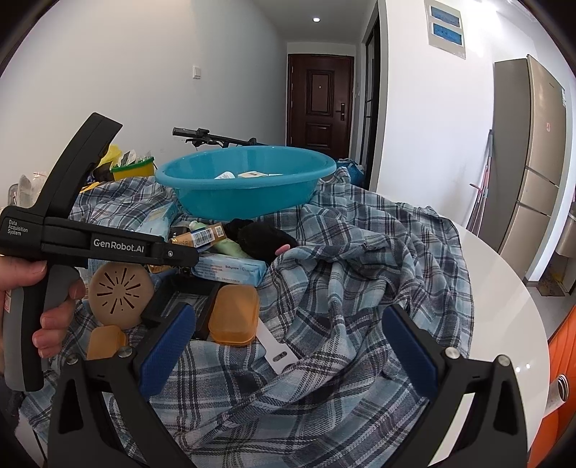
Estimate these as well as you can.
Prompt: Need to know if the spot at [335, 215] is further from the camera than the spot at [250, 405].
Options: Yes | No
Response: Yes

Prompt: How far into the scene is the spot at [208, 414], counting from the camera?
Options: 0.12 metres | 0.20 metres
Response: 0.12 metres

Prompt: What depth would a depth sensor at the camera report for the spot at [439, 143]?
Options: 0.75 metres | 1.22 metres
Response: 1.22 metres

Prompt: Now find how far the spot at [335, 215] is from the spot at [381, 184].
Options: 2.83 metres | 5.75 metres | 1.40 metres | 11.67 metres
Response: 1.40 metres

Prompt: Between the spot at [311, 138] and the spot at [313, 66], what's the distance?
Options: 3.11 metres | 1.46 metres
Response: 1.46 metres

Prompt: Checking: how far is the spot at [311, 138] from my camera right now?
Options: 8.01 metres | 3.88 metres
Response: 3.88 metres

